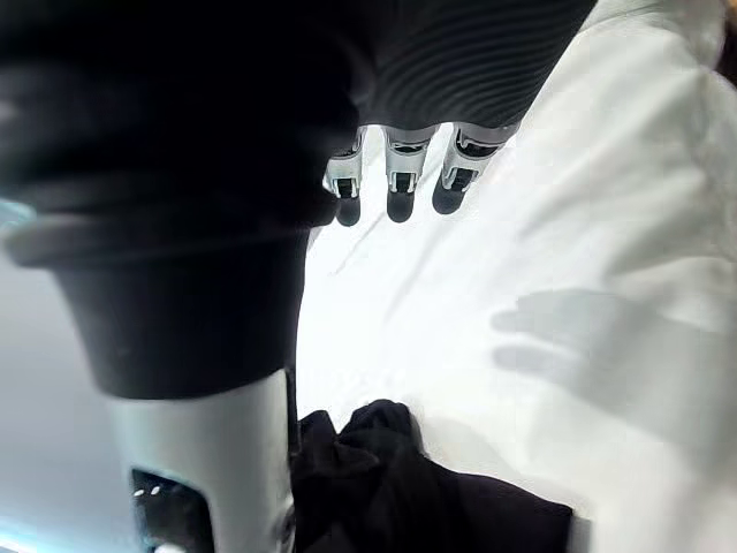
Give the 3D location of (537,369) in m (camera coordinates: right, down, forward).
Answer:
(0.104, 0.046, 0.202)

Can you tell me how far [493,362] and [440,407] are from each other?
0.164 ft

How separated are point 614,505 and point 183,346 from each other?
195mm

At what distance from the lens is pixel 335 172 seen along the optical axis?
0.520ft

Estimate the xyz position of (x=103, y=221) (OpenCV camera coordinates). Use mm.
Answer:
(-36, -10, 49)

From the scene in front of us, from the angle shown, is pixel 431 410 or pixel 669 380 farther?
pixel 431 410

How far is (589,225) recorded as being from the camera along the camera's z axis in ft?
0.729

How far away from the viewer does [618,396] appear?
0.564ft

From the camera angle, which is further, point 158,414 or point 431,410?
point 431,410

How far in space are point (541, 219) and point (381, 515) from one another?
21.5 centimetres

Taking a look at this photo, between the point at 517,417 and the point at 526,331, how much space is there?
0.175 ft

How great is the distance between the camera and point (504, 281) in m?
0.250

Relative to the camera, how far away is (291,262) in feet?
0.209

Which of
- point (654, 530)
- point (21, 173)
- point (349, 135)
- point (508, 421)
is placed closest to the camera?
point (21, 173)

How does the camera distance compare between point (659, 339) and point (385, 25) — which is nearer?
point (385, 25)

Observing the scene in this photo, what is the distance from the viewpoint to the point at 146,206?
49 mm

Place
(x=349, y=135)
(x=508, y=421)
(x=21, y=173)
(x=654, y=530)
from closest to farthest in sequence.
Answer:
(x=21, y=173), (x=349, y=135), (x=654, y=530), (x=508, y=421)

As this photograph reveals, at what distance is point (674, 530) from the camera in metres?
0.137

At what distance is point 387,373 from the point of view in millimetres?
318

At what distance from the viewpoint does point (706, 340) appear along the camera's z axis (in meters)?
0.164

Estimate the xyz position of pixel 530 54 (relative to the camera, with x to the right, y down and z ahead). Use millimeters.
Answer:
(38, -51, 76)

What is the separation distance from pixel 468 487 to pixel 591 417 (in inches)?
2.90

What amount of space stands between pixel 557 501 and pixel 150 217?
20.2cm
